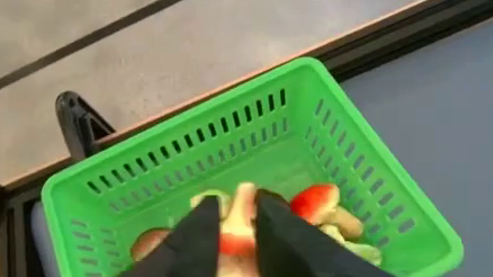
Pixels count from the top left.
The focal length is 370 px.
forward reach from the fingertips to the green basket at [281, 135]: 115 millimetres
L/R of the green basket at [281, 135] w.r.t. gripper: right
